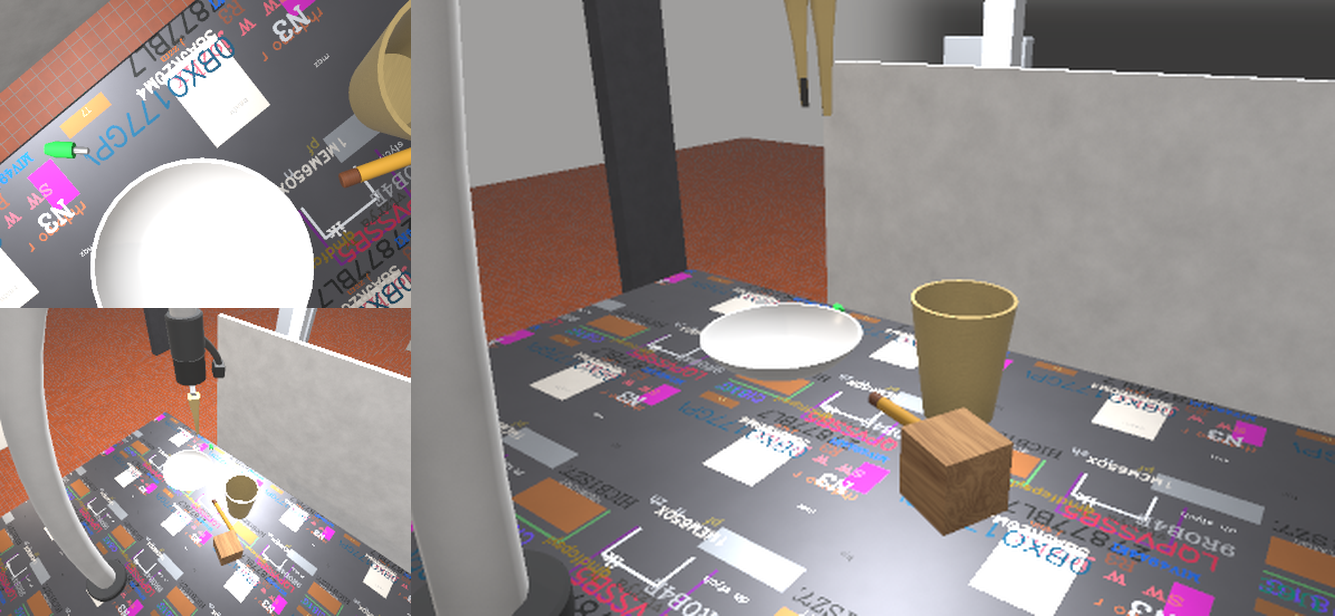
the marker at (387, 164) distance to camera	33.5 cm.
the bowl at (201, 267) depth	35.0 cm.
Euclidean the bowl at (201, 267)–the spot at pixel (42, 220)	12.6 cm.
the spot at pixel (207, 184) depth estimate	34.0 cm.
